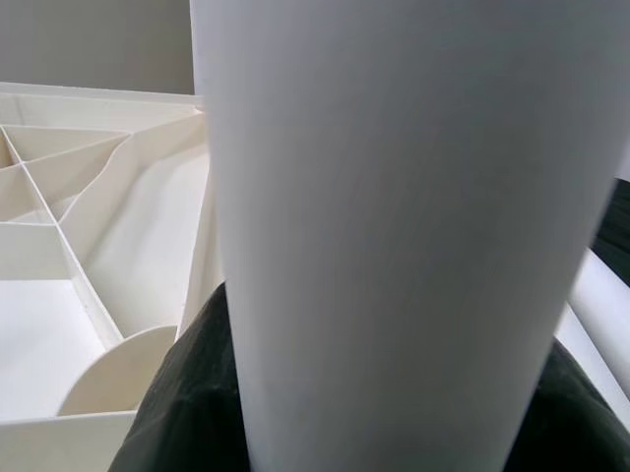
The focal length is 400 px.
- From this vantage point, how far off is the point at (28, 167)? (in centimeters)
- 27.6 centimeters
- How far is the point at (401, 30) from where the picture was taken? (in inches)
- 1.7 inches
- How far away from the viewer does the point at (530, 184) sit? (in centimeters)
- 5.0 centimeters
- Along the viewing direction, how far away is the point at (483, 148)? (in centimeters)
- 4.7 centimeters
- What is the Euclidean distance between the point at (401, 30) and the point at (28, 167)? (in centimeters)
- 31.3 centimeters
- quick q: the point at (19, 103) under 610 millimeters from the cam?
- yep
